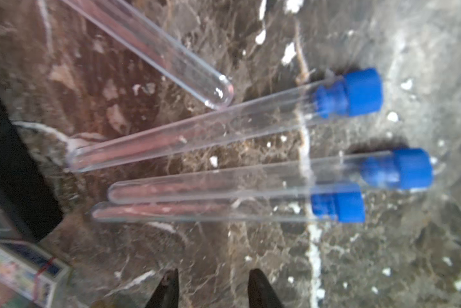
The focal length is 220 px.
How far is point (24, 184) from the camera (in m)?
0.148
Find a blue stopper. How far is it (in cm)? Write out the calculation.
Location: (341, 207)
Edge pixels: (313, 213), (363, 203)
Apparent size = √((363 − 313)² + (213 − 203)²) = 51 px
Actual size ≈ 2.3 cm
Distance from the camera = focal length × actual size ÷ apparent size = 220 × 2.3 ÷ 51 = 9.9 cm
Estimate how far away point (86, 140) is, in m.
0.135
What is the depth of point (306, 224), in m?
0.121
